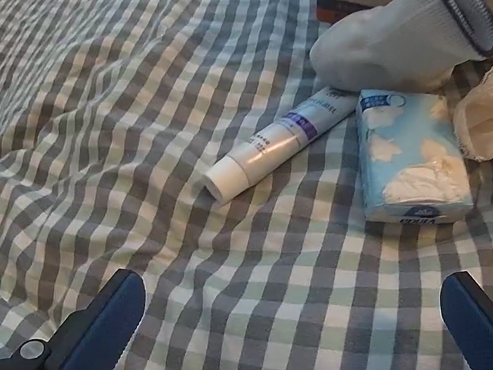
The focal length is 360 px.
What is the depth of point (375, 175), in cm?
16.5
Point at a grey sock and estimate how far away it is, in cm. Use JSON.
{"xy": [400, 34], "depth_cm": 16.9}
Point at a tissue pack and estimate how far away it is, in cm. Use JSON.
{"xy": [408, 160], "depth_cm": 16.6}
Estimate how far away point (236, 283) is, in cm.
15.5
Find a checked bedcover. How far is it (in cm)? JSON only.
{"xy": [72, 92], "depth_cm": 23.4}
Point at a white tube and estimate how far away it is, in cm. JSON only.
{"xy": [277, 139], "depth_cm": 19.2}
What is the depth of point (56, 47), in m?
0.271
